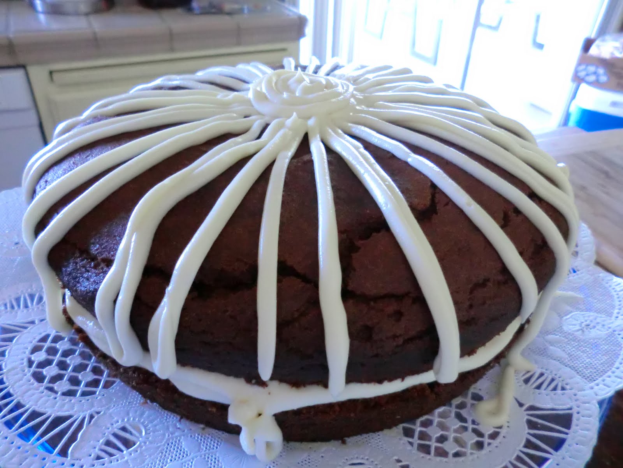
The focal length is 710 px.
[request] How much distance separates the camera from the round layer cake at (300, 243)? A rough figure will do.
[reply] ~288 millimetres
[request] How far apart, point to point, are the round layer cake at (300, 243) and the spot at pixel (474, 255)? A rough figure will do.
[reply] ~75 millimetres
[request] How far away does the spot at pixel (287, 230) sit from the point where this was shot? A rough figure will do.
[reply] ~291 millimetres
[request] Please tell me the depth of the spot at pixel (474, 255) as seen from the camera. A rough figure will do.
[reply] ~300 millimetres
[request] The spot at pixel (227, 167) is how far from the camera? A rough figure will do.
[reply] ~310 millimetres
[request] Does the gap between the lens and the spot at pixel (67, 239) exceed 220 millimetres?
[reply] yes
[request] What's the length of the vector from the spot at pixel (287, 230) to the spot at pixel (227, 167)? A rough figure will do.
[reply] ~44 millimetres
